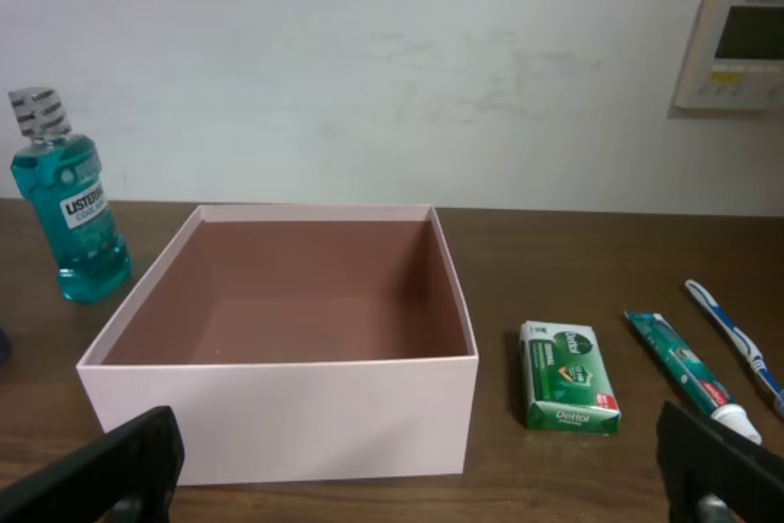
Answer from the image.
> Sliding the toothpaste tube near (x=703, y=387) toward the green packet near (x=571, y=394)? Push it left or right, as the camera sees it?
left
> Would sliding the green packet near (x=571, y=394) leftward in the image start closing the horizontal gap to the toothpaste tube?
no
